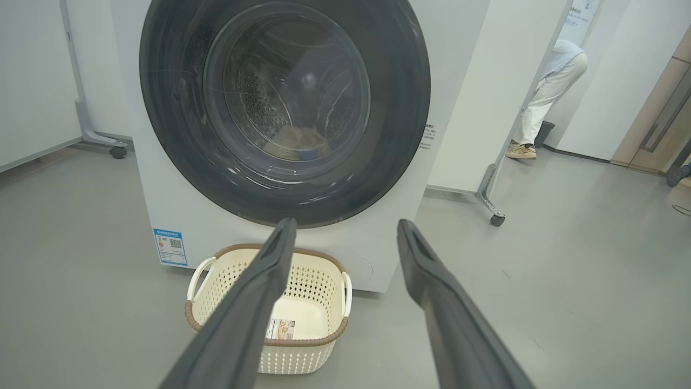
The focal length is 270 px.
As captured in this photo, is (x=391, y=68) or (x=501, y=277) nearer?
(x=391, y=68)

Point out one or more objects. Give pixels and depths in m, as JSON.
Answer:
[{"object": "perforated steel drum", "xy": [253, 97], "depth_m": 0.488}]

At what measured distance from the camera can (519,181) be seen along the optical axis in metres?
1.787

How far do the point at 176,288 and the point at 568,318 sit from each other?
1.053 meters

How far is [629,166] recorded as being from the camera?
3.166 metres

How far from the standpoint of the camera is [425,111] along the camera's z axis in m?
0.418

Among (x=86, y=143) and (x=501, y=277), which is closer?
(x=501, y=277)

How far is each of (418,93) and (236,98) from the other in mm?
322

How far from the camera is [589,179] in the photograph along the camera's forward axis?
86.46 inches

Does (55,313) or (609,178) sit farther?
(609,178)

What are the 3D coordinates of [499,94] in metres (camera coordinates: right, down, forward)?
(0.634, -0.387, 1.063)

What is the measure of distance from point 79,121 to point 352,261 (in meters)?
1.277

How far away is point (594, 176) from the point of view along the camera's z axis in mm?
2311

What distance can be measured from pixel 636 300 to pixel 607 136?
3.147m

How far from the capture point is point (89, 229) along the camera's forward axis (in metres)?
0.711

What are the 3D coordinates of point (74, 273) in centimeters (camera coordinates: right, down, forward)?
(-63.3, 19.7, 58.2)

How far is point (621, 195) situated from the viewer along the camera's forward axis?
1.949m

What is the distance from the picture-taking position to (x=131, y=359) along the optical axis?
455 mm
